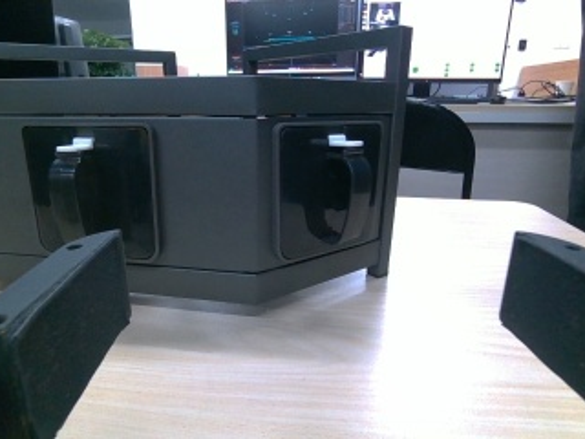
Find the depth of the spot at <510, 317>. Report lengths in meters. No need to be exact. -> 0.10 meters.
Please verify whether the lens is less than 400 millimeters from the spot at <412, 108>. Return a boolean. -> False
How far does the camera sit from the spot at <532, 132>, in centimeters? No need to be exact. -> 154 centimeters.
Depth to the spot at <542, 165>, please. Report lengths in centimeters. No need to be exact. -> 157 centimeters.
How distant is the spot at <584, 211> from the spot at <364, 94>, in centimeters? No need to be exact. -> 132 centimeters.
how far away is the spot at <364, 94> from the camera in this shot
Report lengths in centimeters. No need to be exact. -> 24 centimeters.
